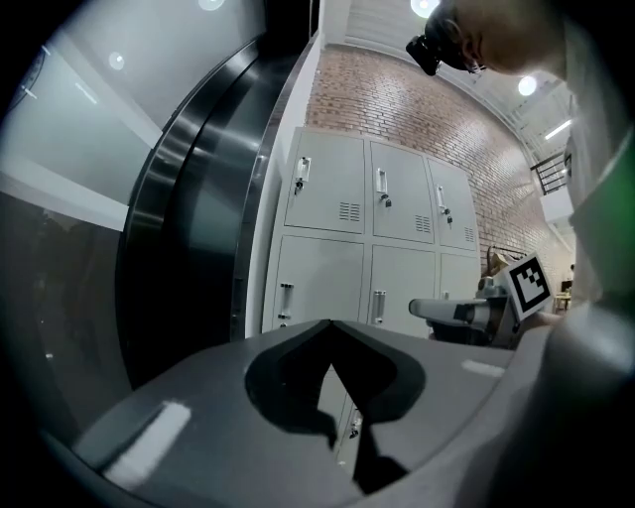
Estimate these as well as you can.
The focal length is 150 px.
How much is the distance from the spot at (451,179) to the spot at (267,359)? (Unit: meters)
Approx. 0.890 meters.
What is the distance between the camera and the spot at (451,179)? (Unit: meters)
Approx. 0.528 meters.
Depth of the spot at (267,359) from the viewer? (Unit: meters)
Approx. 0.058 meters.
